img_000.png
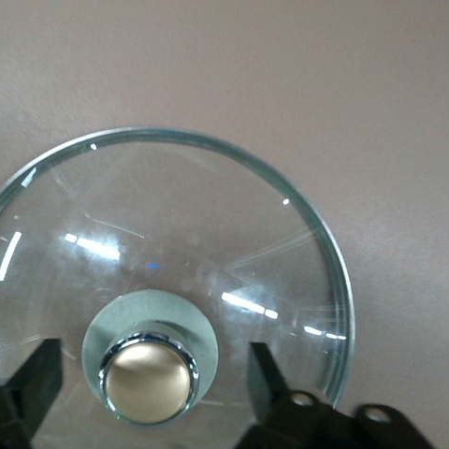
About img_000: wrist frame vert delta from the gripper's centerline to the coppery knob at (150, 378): 0.4 centimeters down
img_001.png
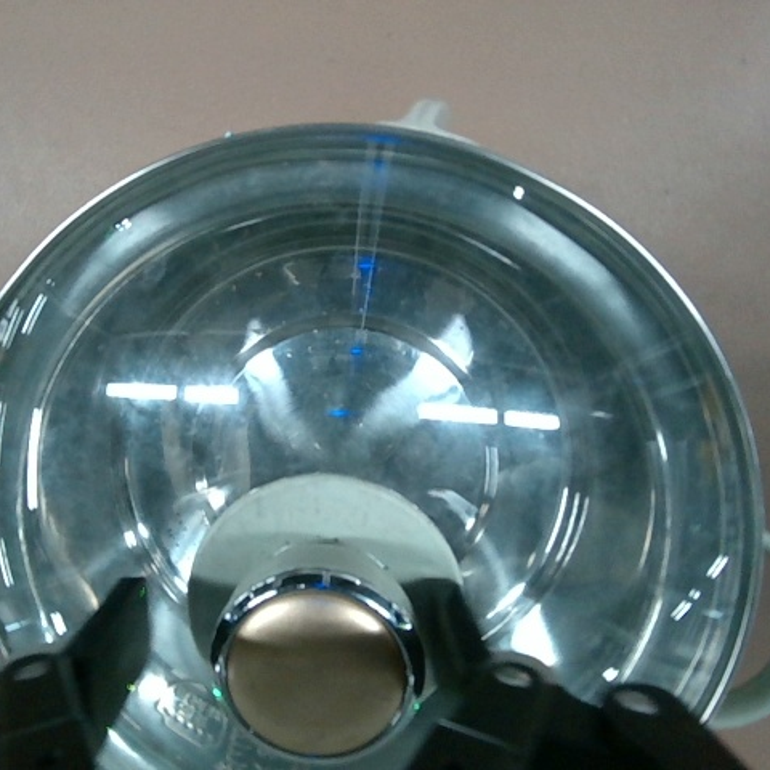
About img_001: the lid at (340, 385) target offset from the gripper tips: 1.4 centimeters to the right / 6.2 centimeters up / 3.0 centimeters forward
